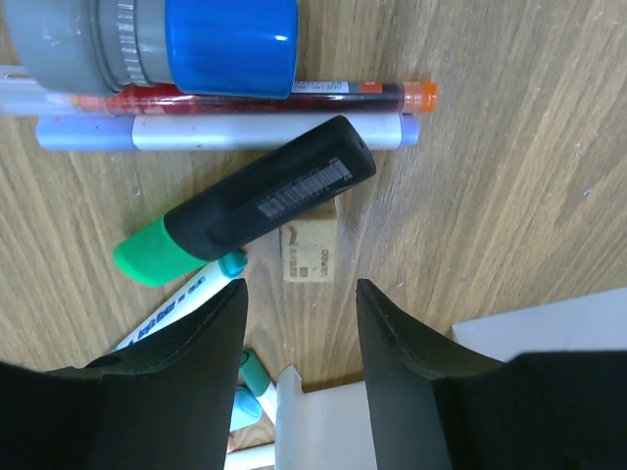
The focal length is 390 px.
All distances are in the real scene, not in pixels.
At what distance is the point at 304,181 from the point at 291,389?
0.14m

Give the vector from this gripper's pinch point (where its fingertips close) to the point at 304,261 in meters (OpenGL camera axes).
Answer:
(0.001, 0.010, -0.006)

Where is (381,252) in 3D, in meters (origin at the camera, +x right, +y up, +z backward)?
(0.029, -0.007, -0.172)

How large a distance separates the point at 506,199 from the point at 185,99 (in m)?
0.13

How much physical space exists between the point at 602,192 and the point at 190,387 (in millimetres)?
172

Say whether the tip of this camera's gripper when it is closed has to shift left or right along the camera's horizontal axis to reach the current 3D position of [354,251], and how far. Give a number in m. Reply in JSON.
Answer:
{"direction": "right", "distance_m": 0.023}

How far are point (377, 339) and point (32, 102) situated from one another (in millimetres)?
123

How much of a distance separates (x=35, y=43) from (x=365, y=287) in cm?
11.0

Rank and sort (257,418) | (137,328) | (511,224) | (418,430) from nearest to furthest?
(418,430) → (511,224) → (137,328) → (257,418)

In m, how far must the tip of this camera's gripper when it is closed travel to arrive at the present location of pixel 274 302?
0.04

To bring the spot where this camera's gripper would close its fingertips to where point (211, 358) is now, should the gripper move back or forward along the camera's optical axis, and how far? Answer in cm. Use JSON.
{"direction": "back", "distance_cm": 5.2}

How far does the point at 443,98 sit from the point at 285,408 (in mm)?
175

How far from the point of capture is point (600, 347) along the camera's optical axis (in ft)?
0.58

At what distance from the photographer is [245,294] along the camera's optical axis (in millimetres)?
144

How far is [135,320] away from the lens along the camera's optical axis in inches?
7.53

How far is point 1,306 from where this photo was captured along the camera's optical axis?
181 millimetres

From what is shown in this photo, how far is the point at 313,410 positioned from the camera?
21.7 cm

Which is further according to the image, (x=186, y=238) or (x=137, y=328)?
(x=137, y=328)

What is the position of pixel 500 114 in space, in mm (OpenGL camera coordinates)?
(65, 43, -134)

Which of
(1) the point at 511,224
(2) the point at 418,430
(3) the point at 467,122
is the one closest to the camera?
(2) the point at 418,430

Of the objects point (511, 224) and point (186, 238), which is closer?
point (186, 238)

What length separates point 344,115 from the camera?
12.3cm

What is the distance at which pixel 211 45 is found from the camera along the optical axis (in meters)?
0.09

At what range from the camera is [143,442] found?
6.3cm

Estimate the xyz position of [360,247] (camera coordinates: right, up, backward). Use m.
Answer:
(0.019, -0.004, -0.169)

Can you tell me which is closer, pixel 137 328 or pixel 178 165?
pixel 178 165

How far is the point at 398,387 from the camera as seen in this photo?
74 millimetres
